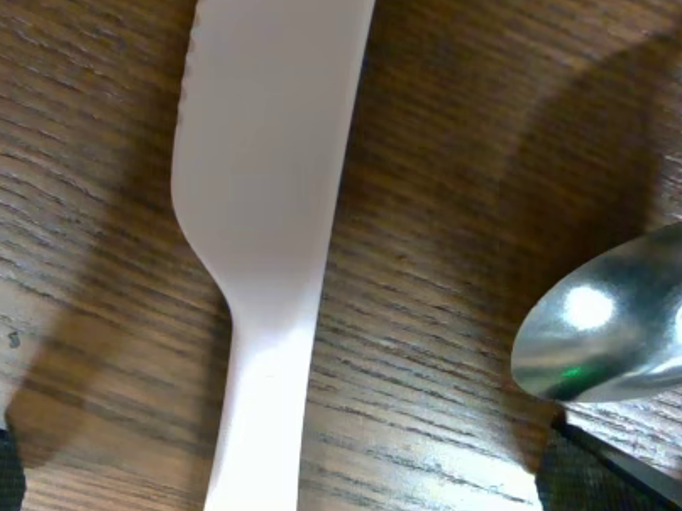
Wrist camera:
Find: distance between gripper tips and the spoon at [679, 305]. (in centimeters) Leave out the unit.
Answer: 6.4
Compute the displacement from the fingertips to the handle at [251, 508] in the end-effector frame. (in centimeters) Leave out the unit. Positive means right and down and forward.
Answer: -0.5, +1.4, +0.1
